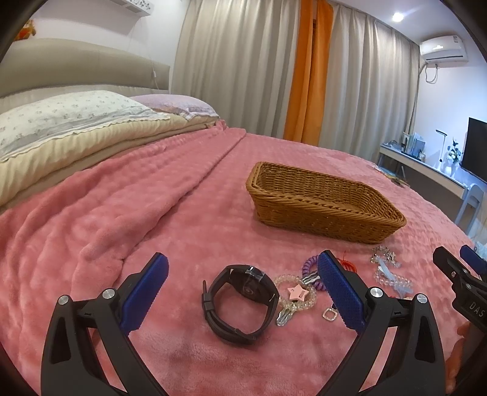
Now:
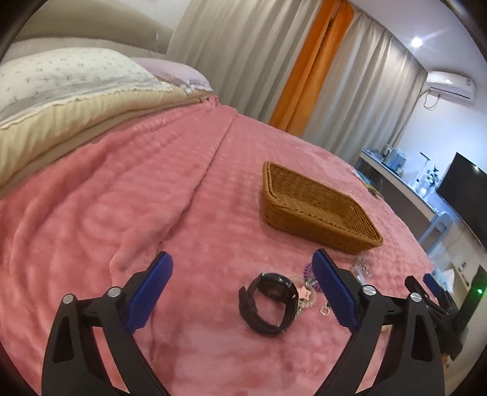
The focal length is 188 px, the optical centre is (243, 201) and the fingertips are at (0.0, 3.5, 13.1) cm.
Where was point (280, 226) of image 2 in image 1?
[273, 222]
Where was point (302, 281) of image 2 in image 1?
[298, 278]
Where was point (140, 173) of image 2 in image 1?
[132, 189]
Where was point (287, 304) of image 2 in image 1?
[268, 306]
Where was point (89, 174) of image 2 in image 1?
[84, 192]
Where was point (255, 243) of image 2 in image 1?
[240, 241]
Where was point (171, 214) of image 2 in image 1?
[144, 215]
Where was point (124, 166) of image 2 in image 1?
[117, 185]
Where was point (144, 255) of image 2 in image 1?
[113, 250]
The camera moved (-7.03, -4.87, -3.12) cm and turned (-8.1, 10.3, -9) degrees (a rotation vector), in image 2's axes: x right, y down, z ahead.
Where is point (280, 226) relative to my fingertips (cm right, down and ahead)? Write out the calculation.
Match in image 1: (273, 222)
Lens distortion: small
Corrected for the turn = (273, 222) rotated by (8.1, -10.3, 9) degrees = (237, 197)
Parallax in x = 237 - 280 = -43 px
Pixels from centre = 237 - 243 = -6 px
Depth = (focal length * move right - pixels from centre * move ahead) / parallax = (188 * (-7.03) - (-6) * (-3.12)) / (-43) = (-1321.64 - 18.72) / (-43) = -1340.36 / (-43) = 31.2 cm
Right of the camera = (x - centre x) * depth / focal length = (280 - 243) * 31.2 / 188 = 6.1 cm
Down from the camera = (y - centre y) * depth / focal length = (226 - 201) * 31.2 / 188 = 4.1 cm
Offset = (right, down, depth) - fingertips = (6.1, 4.1, 31.2) - (0.0, 3.5, 13.1) = (6.1, 0.6, 18.1) cm
Is that point where the fingertips would close? no
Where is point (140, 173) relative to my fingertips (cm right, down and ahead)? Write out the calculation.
Match in image 1: (132, 189)
Lens distortion: too large to triangulate
Estimated depth ~ 28.5 cm
Right of the camera ~ -17.6 cm
Down from the camera ~ -4.9 cm
Offset = (right, down, depth) - fingertips = (-17.6, -4.9, 28.5) - (0.0, 3.5, 13.1) = (-17.6, -8.4, 15.4) cm
Is that point where the fingertips would close? no
